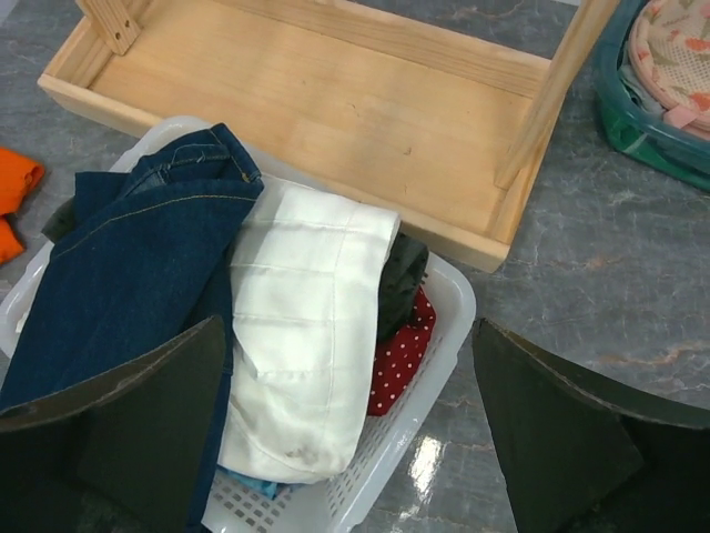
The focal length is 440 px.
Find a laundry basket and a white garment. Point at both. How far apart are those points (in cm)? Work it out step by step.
Laundry basket: pixel (336, 504), depth ≈ 33.0 cm
White garment: pixel (312, 252), depth ≈ 30.6 cm
Offset in the image plane ≈ 19.3 cm
Depth offset = 33.0 - 30.6 = 2.4 cm
Distance = sqrt(offset in the image plane^2 + depth offset^2) = sqrt(19.3^2 + 2.4^2) = 19.4 cm
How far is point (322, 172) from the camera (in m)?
0.50
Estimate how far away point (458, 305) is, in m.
0.35
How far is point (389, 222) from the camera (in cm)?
30.5
